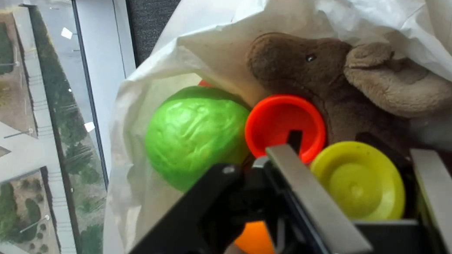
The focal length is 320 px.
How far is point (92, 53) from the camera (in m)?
1.186
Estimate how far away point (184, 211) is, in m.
0.093
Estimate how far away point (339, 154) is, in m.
0.132
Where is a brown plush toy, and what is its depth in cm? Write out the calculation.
Location: (368, 91)
Opposite edges: (252, 73), (440, 109)
Span in the image = √((440 - 252)² + (109 - 73)²) = 191 px
Actual span ≈ 10.3 cm
Distance = focal length × actual span / span in the image = 320 × 10.3 / 191 = 17.3 cm
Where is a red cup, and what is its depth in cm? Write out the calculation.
Location: (283, 113)
Opposite edges: (246, 122), (325, 133)
Span in the image = √((325 - 246)² + (133 - 122)²) = 80 px
Actual span ≈ 5.0 cm
Distance = focal length × actual span / span in the image = 320 × 5.0 / 80 = 20.0 cm
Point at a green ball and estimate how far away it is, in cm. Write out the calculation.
Location: (194, 137)
Opposite edges: (148, 158), (247, 107)
Span in the image = √((247 - 148)² + (158 - 107)²) = 111 px
Actual span ≈ 7.6 cm
Distance = focal length × actual span / span in the image = 320 × 7.6 / 111 = 21.9 cm
